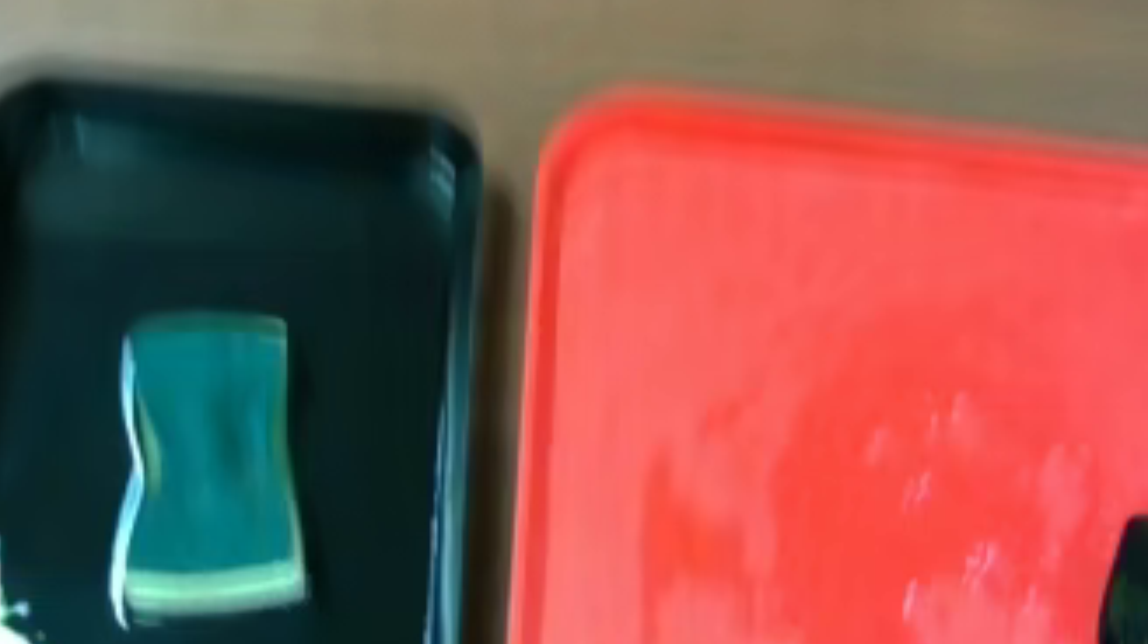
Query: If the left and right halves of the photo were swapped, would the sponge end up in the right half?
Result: yes
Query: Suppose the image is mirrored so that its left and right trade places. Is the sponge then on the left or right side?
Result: right
